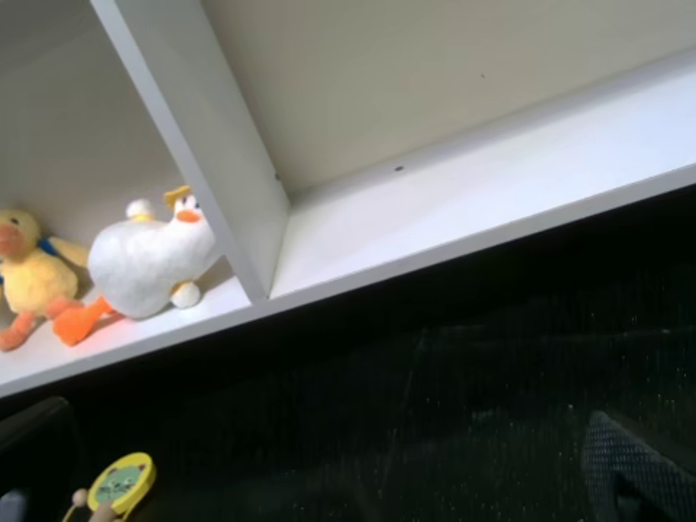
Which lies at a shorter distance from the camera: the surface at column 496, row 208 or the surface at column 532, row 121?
The surface at column 496, row 208
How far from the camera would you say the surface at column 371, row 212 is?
~38.3 centimeters
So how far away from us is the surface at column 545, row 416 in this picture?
~28.0 centimeters
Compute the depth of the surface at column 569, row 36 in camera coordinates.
~43.5 centimeters
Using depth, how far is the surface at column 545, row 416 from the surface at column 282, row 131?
~33.2 centimeters
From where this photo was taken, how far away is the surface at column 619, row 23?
~43.3 centimeters
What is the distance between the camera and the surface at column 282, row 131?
~46.1 centimeters
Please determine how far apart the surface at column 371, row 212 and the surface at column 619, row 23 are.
~27.6 centimeters
